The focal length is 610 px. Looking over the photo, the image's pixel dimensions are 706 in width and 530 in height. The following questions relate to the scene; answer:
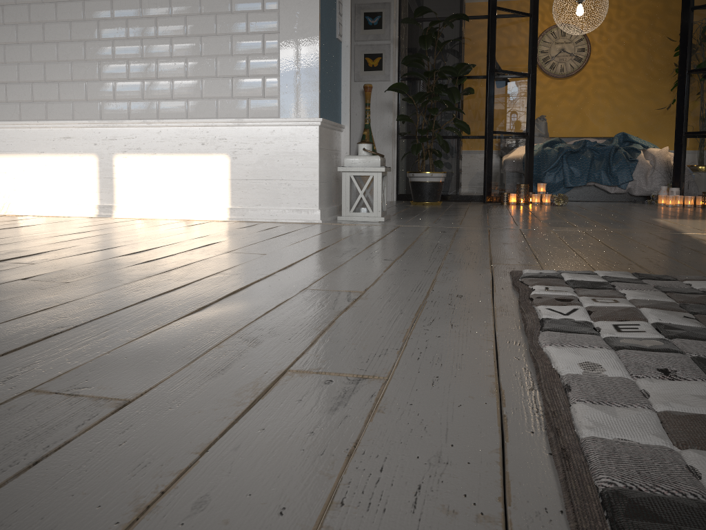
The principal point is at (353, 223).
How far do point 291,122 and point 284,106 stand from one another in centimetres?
10

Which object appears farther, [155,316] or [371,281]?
[371,281]

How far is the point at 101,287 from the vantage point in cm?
157

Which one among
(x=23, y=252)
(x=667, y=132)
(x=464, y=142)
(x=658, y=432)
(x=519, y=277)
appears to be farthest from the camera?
(x=667, y=132)

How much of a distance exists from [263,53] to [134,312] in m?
2.48

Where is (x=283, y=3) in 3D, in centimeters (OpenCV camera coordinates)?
(-39, -123, 343)

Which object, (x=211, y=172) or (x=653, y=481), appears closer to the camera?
(x=653, y=481)

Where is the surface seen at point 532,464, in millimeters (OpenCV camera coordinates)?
(188, 251, 637)

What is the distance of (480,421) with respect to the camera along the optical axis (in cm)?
74

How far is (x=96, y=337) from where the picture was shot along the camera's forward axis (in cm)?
111

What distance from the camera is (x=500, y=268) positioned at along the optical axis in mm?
1917

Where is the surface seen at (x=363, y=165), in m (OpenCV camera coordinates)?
(0.06, -0.35, 3.65)

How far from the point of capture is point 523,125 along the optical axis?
580 cm

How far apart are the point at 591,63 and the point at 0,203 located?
7.23m

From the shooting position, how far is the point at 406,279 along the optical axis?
172 centimetres

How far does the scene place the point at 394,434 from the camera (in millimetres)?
698

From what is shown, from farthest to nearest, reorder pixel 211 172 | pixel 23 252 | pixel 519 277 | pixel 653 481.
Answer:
pixel 211 172, pixel 23 252, pixel 519 277, pixel 653 481

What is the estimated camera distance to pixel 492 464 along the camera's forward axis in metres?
0.63

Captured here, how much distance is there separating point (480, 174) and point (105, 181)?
359cm

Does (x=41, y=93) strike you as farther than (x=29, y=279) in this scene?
Yes

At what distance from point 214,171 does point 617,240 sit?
223cm

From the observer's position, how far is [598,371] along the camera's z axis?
2.86 feet

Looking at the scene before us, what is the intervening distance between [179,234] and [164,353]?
1912 mm
